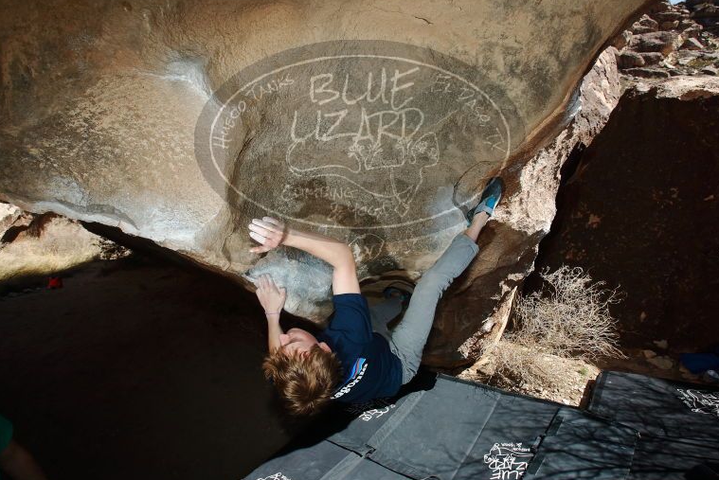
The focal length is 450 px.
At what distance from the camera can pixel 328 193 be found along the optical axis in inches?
84.9

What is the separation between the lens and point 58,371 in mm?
3547

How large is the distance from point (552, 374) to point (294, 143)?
242cm

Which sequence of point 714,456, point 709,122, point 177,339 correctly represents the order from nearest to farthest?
point 714,456 → point 709,122 → point 177,339

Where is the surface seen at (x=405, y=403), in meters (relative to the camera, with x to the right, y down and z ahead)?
(0.26, 0.93, 2.54)

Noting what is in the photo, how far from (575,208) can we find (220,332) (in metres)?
3.22

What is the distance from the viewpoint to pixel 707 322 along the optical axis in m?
3.23

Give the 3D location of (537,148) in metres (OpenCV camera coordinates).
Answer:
(0.83, -0.43, 2.08)

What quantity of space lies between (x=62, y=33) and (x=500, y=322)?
293 cm

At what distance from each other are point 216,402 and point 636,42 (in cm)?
666

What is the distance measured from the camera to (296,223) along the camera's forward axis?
7.10ft

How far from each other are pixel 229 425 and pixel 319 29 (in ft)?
8.99

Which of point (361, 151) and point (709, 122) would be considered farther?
point (709, 122)

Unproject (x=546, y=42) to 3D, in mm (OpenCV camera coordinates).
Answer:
(699, -742, 1683)

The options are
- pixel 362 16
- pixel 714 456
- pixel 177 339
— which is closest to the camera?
pixel 362 16

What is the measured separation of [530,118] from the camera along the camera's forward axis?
1.87 metres

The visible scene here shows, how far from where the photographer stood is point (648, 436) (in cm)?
213

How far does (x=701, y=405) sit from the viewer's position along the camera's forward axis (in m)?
2.37

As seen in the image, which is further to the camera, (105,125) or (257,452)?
(257,452)

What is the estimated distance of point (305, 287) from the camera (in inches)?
89.3

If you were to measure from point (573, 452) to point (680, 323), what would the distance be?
1.94 meters

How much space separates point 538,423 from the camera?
2.25 meters

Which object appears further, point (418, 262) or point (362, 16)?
point (418, 262)
